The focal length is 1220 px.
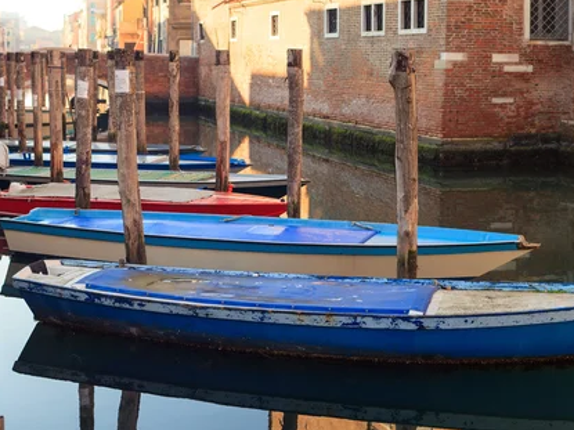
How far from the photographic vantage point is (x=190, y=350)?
7.50 metres

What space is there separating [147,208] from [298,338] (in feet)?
15.4

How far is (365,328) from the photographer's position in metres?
6.88

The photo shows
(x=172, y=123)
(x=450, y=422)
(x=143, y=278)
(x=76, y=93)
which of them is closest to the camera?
(x=450, y=422)

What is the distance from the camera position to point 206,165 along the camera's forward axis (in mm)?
16139

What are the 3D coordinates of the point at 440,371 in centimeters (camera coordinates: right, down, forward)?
(89, 90, 701)

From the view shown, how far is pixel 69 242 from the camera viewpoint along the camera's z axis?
10.1m

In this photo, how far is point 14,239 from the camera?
34.7ft

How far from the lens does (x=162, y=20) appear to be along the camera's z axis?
43.2 meters

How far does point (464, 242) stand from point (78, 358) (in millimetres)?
2987

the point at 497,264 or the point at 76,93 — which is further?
the point at 76,93

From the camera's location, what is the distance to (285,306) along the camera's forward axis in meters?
7.04

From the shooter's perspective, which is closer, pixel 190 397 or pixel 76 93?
pixel 190 397

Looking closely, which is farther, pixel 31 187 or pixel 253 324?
pixel 31 187

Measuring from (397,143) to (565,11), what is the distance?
10.2 metres

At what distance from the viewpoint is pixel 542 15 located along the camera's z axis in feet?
57.3

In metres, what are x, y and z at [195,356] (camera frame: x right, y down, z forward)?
(-0.56, 0.86, 7.44)

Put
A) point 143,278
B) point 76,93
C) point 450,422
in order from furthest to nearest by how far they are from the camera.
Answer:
point 76,93
point 143,278
point 450,422

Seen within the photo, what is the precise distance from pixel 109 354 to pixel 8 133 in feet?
49.3

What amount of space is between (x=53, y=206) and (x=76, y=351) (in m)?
4.41

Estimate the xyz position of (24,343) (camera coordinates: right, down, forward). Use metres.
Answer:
(-1.73, 0.85, 8.07)

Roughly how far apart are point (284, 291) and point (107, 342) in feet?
4.05

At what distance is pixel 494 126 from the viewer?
17347 millimetres
